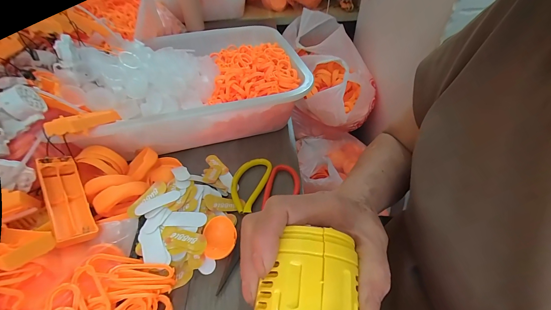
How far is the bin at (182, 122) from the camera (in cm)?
39.5
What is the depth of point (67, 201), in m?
0.255
